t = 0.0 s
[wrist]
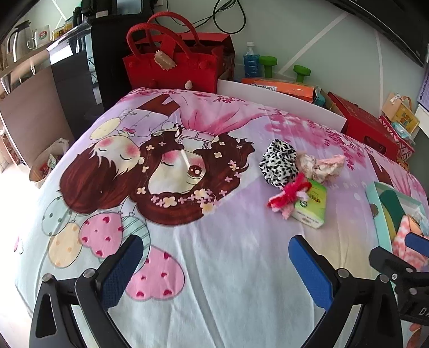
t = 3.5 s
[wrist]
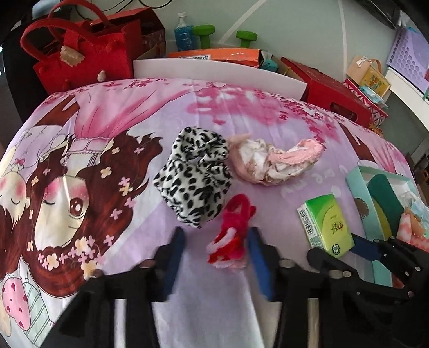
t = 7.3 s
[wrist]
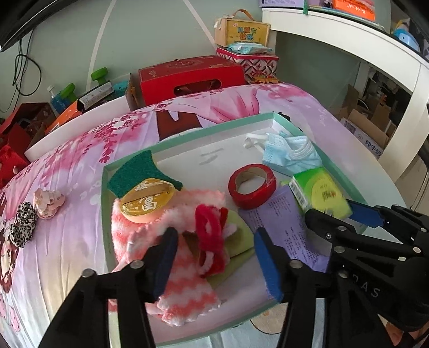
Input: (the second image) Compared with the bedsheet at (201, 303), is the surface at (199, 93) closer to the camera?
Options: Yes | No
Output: No
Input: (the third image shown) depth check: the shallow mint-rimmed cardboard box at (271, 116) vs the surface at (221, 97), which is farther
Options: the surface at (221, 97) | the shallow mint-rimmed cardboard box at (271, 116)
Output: the surface at (221, 97)
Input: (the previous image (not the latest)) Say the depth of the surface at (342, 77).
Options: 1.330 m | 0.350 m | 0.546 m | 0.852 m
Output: 0.546 m
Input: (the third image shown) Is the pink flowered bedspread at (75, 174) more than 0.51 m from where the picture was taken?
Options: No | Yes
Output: No
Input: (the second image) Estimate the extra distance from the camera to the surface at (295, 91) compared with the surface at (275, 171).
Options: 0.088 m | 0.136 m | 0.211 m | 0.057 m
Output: 0.211 m
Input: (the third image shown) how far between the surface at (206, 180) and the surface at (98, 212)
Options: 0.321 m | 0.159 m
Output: 0.159 m
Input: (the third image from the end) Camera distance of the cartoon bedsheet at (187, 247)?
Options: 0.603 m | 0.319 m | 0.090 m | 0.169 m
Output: 0.169 m
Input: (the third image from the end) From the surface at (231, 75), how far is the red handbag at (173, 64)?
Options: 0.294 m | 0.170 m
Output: 0.294 m
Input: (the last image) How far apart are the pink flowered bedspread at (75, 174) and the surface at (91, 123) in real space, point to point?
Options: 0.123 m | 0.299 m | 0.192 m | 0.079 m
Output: 0.192 m
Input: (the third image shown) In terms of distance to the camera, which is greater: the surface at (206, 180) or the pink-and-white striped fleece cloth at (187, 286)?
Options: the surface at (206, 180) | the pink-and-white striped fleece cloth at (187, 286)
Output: the surface at (206, 180)
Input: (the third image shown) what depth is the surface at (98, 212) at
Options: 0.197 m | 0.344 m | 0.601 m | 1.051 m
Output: 0.197 m
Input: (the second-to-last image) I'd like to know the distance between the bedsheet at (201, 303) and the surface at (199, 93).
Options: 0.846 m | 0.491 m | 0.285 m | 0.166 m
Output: 0.285 m
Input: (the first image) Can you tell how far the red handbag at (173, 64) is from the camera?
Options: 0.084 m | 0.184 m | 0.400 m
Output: 0.400 m
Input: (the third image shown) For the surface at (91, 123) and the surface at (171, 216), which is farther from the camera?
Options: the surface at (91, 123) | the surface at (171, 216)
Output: the surface at (91, 123)
